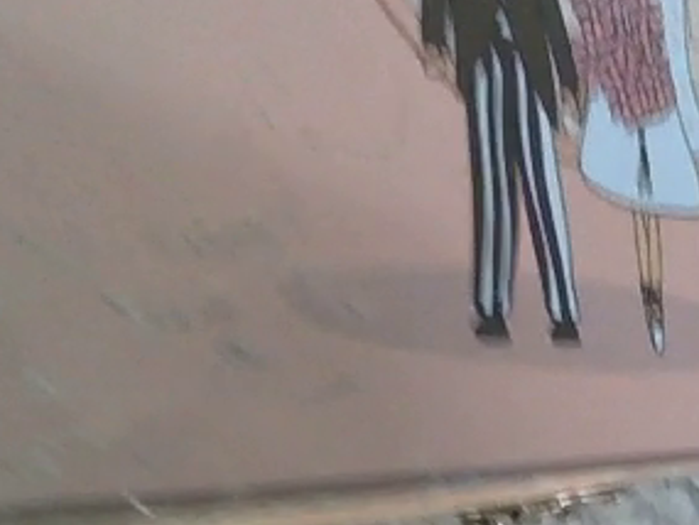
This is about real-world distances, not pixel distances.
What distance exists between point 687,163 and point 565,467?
6.3cm

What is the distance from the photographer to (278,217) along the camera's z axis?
0.335ft

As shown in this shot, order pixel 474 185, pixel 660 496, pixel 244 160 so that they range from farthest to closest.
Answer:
1. pixel 660 496
2. pixel 474 185
3. pixel 244 160

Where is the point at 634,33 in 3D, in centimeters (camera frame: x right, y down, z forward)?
(4.6, -3.7, 15.4)

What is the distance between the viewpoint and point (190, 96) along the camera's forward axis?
98 millimetres

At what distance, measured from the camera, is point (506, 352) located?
121mm

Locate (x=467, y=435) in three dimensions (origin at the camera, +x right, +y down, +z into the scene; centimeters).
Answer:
(1.4, 2.1, 11.3)

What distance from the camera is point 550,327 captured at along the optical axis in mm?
127

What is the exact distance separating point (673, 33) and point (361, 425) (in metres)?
0.099

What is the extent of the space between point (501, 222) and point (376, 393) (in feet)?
0.104

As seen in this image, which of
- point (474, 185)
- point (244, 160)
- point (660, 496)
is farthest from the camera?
point (660, 496)

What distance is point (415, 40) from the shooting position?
12.0 centimetres

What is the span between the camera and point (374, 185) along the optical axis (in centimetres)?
11.1

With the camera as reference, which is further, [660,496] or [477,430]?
[660,496]

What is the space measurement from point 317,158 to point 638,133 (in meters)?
0.066

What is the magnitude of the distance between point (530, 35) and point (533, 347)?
0.145ft

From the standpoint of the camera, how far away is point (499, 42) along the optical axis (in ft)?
0.427

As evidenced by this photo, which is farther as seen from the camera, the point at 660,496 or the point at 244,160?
the point at 660,496

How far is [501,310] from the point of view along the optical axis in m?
0.121

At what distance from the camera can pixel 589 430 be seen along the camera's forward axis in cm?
12.9

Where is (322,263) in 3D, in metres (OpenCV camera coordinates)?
(-0.003, 0.000, 0.105)

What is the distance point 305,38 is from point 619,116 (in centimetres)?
6.0
